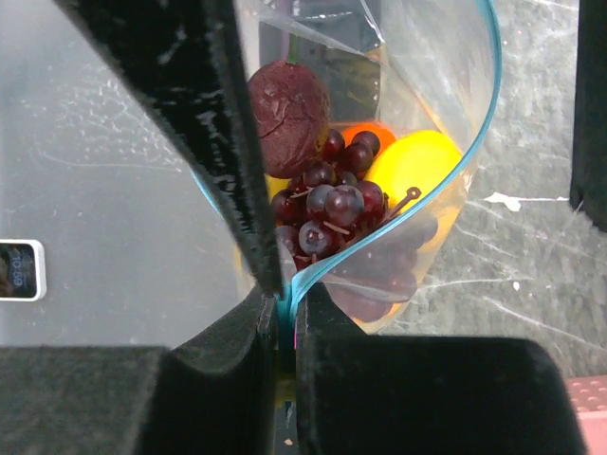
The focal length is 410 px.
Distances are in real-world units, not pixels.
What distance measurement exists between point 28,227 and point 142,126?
20.6 cm

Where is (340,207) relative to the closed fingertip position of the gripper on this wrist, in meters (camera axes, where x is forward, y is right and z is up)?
(0.064, 0.022, 0.029)

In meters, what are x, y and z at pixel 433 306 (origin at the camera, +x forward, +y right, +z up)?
(0.415, 0.133, -0.080)

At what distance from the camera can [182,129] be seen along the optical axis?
0.05 meters

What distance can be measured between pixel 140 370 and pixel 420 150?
24.9cm

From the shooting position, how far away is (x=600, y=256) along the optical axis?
37.7 cm

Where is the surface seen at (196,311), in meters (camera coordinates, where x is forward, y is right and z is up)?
(0.474, -0.122, -0.096)

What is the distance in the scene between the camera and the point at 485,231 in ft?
1.31

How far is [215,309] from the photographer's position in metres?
0.47

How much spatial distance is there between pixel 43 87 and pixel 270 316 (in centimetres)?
54.9

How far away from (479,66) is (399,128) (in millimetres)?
95

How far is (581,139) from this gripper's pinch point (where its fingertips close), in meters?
0.10

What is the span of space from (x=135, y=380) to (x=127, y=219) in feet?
1.63

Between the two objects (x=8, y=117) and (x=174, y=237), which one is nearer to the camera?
(x=174, y=237)

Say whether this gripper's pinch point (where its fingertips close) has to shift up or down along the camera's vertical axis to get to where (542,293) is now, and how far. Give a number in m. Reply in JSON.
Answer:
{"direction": "down", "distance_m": 0.046}

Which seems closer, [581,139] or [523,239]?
[581,139]

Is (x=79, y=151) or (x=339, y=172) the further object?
(x=79, y=151)

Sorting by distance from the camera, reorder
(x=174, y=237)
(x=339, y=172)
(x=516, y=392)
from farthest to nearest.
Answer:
1. (x=174, y=237)
2. (x=339, y=172)
3. (x=516, y=392)

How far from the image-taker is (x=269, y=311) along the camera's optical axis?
3.97 inches

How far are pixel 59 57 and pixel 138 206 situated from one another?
0.21m

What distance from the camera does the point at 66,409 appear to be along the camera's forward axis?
31 mm

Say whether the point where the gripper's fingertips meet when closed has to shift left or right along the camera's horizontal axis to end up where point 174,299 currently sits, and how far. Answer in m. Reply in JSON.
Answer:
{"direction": "left", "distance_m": 0.146}

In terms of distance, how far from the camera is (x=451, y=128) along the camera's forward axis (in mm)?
391

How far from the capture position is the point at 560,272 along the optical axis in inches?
15.21

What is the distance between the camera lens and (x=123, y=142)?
0.48m

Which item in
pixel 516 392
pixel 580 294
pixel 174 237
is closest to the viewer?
pixel 516 392

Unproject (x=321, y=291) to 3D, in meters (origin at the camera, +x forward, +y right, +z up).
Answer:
(0.116, 0.005, -0.018)
